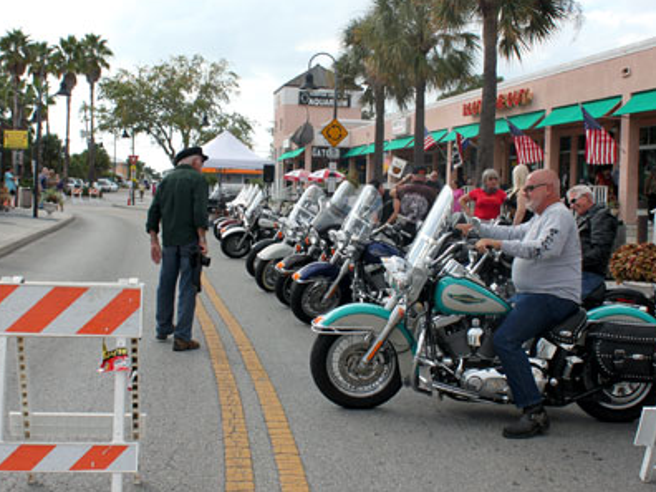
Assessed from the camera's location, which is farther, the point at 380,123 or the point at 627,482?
the point at 380,123

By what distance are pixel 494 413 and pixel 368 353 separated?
1.10 m

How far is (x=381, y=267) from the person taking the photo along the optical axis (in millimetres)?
8731

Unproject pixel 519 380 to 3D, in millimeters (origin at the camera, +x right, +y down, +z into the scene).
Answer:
(1273, 892, 5632)

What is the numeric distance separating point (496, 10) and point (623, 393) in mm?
17204

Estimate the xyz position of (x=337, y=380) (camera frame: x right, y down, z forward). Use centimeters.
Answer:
(7, 98, 620)

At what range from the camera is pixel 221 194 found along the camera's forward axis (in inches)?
1121

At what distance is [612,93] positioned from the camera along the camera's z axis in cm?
2398

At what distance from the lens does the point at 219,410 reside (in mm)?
6095

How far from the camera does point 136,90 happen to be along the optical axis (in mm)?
61365

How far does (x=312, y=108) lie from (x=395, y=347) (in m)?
72.8

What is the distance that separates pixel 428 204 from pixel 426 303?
554 cm

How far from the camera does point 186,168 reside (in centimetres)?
858

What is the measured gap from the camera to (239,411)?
607 centimetres

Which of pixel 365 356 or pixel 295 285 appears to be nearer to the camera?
pixel 365 356

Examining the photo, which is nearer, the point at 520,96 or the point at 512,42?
the point at 512,42

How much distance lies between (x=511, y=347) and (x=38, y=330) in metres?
3.01

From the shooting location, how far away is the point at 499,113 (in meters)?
30.8

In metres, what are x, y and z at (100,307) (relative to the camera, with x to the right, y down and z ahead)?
(-1.12, 0.30, 4.17)

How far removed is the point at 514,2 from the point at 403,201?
465 inches

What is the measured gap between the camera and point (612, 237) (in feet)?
25.2

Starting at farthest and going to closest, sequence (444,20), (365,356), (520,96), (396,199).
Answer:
(520,96)
(444,20)
(396,199)
(365,356)

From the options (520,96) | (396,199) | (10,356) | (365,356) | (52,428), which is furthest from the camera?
(520,96)
